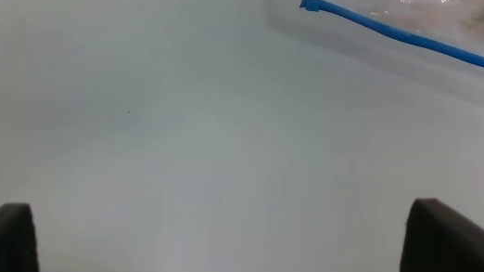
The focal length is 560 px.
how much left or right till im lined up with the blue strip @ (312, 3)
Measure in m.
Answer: right 0.084 m
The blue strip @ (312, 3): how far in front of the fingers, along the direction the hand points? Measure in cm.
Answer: 36.1 cm
